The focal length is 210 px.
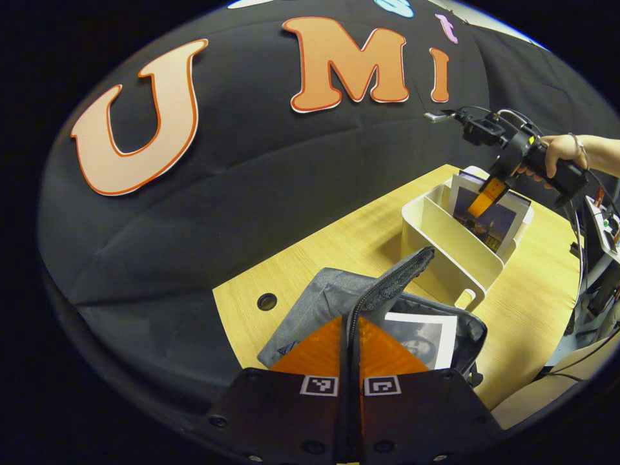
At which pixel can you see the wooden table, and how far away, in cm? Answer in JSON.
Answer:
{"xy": [345, 252], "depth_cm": 56.0}

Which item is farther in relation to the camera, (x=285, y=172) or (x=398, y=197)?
(x=398, y=197)

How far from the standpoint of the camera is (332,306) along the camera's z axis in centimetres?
39.7

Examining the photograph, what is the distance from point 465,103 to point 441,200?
2.231ft

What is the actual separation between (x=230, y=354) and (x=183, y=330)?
227 mm

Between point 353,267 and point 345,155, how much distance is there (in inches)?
13.03

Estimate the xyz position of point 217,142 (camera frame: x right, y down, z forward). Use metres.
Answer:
(-0.181, -0.190, 0.329)

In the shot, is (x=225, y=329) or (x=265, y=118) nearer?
(x=265, y=118)

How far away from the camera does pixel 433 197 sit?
1.273 feet

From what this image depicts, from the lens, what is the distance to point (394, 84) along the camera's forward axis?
37.4 centimetres

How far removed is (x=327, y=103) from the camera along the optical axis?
0.359 meters

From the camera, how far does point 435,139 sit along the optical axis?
0.609 m

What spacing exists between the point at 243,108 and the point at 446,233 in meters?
0.499

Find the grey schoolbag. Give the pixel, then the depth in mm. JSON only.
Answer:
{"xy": [332, 300], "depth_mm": 409}

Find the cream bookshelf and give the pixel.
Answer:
(449, 248)

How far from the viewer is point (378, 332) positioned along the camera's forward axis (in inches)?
4.22

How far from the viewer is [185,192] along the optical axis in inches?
14.10

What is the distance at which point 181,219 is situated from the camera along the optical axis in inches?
15.31

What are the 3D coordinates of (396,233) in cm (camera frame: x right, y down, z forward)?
(25.0, 0.2, 55.7)

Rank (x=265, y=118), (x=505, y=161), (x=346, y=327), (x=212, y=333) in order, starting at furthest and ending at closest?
(x=212, y=333), (x=265, y=118), (x=505, y=161), (x=346, y=327)
